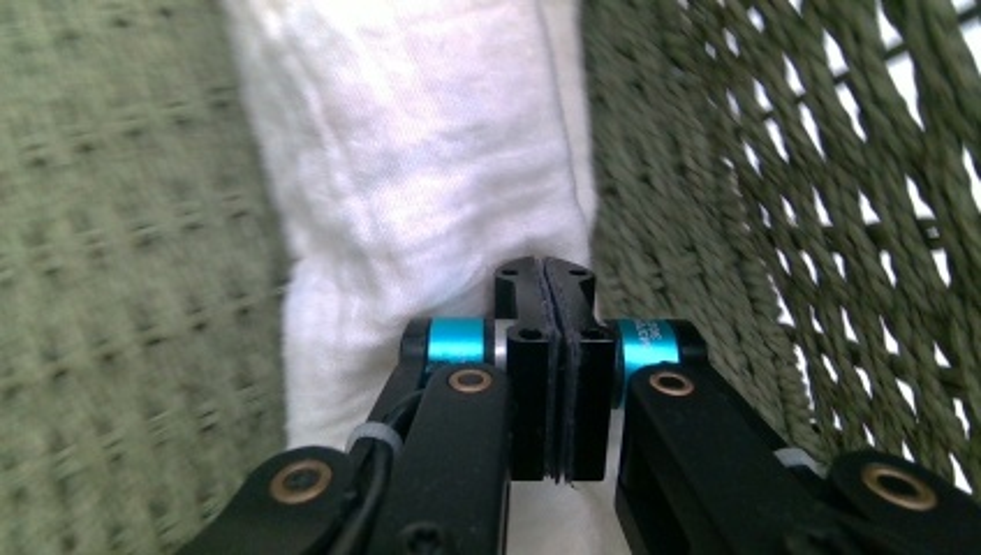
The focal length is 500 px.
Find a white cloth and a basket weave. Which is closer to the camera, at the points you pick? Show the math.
White cloth: pixel (417, 102), depth ≈ 9.5 cm
Basket weave: pixel (144, 262), depth ≈ 11.6 cm
Comparison: 9.5 < 11.6
Closer: white cloth
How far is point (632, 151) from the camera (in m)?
0.12
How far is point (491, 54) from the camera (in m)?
0.10
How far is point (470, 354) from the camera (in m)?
0.08
